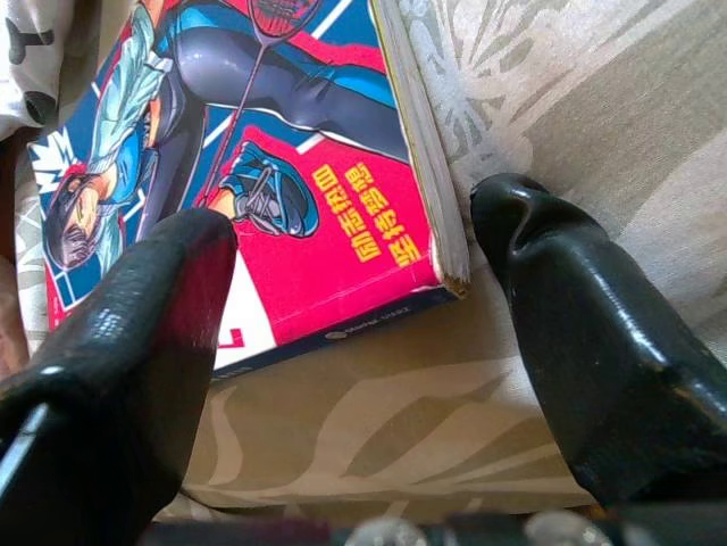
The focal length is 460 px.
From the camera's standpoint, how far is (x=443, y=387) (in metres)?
0.114

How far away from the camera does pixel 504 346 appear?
0.100 m

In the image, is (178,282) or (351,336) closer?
(178,282)

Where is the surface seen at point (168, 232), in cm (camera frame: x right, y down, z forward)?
(-3.0, -0.6, 7.2)

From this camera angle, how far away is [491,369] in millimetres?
104

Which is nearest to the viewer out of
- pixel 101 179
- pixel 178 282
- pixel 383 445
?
pixel 178 282

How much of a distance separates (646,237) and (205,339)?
0.079m

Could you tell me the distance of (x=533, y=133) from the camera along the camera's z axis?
0.296 ft

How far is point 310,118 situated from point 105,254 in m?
0.127

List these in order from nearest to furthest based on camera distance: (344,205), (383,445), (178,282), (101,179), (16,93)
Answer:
(178,282) → (344,205) → (383,445) → (101,179) → (16,93)

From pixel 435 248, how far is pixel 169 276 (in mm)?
52

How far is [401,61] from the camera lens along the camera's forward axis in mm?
106

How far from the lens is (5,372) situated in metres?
0.282

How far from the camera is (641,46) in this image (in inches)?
3.07

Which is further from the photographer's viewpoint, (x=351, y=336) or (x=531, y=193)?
(x=351, y=336)

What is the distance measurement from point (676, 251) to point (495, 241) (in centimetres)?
3.1

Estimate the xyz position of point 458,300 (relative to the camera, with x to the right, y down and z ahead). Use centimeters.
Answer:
(2.2, 0.7, 10.2)

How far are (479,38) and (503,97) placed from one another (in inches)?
0.60

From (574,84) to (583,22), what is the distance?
1.1 cm

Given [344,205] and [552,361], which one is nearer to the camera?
[552,361]

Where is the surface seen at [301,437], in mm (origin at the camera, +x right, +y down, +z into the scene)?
(-20, 57, 153)

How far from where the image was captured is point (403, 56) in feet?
0.351

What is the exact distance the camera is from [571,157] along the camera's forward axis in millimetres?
86
